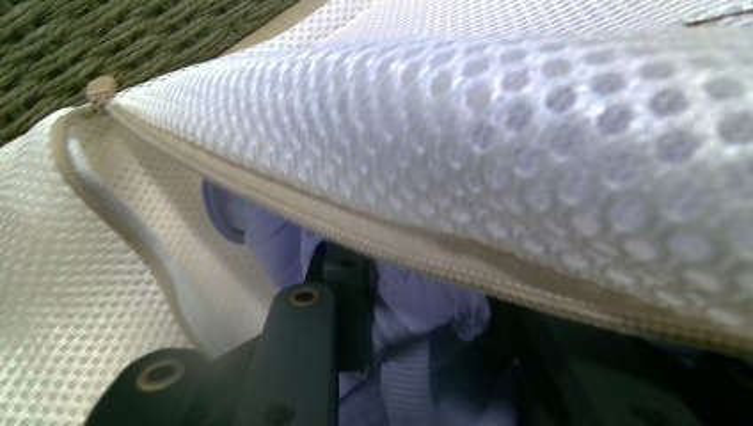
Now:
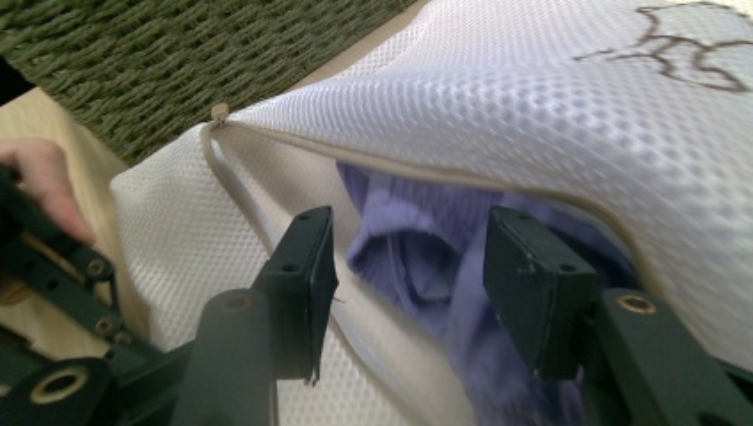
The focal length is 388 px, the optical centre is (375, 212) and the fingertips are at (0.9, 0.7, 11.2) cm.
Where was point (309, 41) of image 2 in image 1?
out of view
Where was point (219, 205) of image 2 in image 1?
[89, 239]
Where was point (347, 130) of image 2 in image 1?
[253, 138]
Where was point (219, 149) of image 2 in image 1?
[81, 155]
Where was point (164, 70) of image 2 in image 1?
[9, 28]
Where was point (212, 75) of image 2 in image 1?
[94, 38]
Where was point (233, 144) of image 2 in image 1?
[124, 137]
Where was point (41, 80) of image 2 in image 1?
out of view
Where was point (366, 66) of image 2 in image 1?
[316, 27]
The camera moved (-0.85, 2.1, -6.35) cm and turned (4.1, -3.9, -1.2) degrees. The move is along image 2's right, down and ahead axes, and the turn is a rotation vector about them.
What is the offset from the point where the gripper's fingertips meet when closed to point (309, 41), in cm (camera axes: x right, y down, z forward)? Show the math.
Same point in image 1: out of view, so can't triangulate
Estimated depth ≈ 28.8 cm
Right of the camera = (x - centre x) × depth / focal length = (309 - 375) × 28.8 / 388 = -4.9 cm
Down from the camera = (y - centre y) × depth / focal length = (41 - 212) × 28.8 / 388 = -12.7 cm
From the fingertips = (right, down, depth) - fingertips = (-4.9, -12.7, 28.8) - (0.9, 0.7, 11.2) = (-5.8, -13.4, 17.6) cm
Between the fingers? no
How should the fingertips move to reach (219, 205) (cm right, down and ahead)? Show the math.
Same point in image 1: (89, 239)
Lens distortion: small
With the camera's turn undone = (89, 239) rotated by (-4.1, 3.9, 1.2) degrees = (125, 260)
Disparity in x = 125 - 219 = -94 px
Pixels from centre = 125 - 375 = -250 px
Depth = (focal length × move right - pixels from centre × move ahead) / disparity = (388 × (-0.85) - (-250) × (-6.35)) / (-94) = (-329.8 - 1587.5) / (-94) = -1917.3 / (-94) = 20.4 cm
Right of the camera = (x - centre x) × depth / focal length = (219 - 375) × 20.4 / 388 = -8.2 cm
Down from the camera = (y - centre y) × depth / focal length = (205 - 212) × 20.4 / 388 = -0.4 cm
From the fingertips = (right, down, depth) - fingertips = (-8.2, -0.4, 20.4) - (0.9, 0.7, 11.2) = (-9.1, -1.1, 9.2) cm
Between the fingers? no
